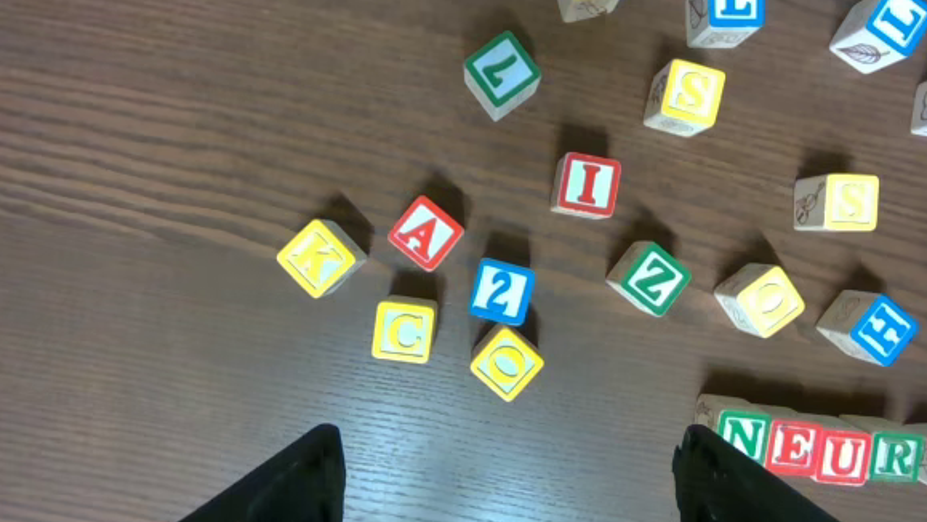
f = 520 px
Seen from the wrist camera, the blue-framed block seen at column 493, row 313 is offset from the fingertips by 0.6 centimetres to the left.
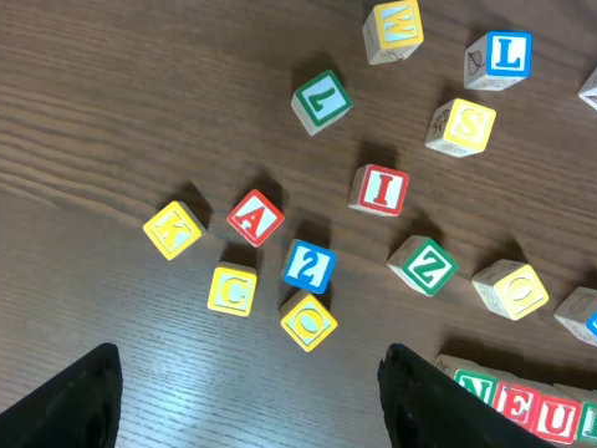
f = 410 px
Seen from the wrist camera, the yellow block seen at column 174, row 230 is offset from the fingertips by 4.9 centimetres to the left.
